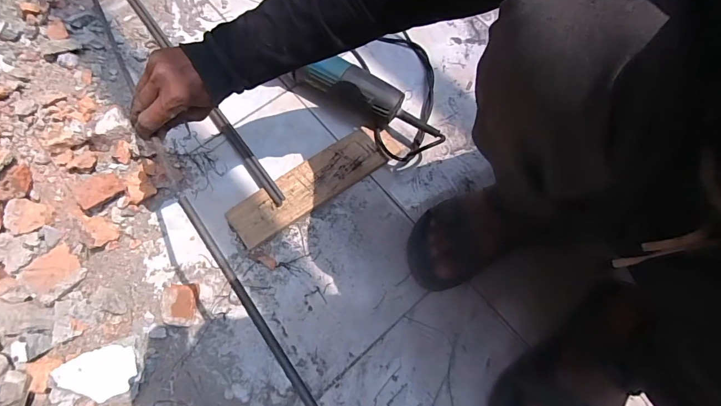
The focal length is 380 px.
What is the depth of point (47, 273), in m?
0.527
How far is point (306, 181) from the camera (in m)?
0.600
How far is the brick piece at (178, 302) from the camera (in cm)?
51.8
